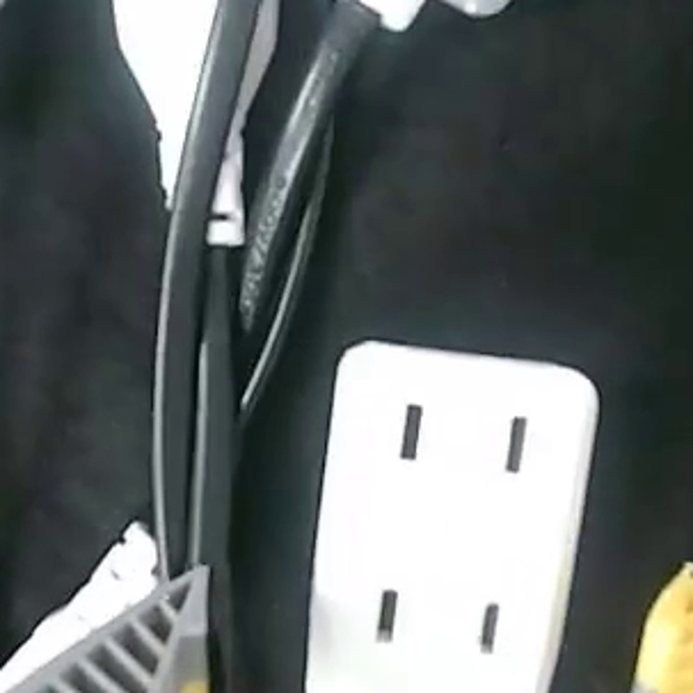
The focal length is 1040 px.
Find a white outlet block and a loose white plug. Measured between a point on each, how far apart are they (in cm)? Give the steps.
White outlet block: at (453, 570), depth ≈ 12.0 cm
Loose white plug: at (163, 21), depth ≈ 12.7 cm
Difference across the image ≈ 7.4 cm
Depth difference = 12.7 - 12.0 = 0.7 cm
Distance = √(difference across the image² + depth difference²) = √(7.4² + 0.7²) = 7.4 cm
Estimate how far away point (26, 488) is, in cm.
14.7
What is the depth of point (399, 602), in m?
0.122
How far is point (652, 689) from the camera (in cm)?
10.4
